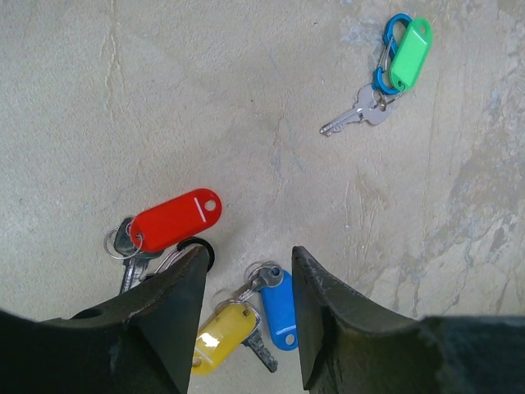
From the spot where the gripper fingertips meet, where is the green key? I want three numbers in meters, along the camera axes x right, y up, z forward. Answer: (0.097, 0.111, 0.051)
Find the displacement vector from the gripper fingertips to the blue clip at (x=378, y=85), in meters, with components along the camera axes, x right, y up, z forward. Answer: (0.079, 0.097, 0.053)
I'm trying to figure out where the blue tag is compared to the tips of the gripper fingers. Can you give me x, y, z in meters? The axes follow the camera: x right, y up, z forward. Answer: (0.015, -0.034, 0.041)
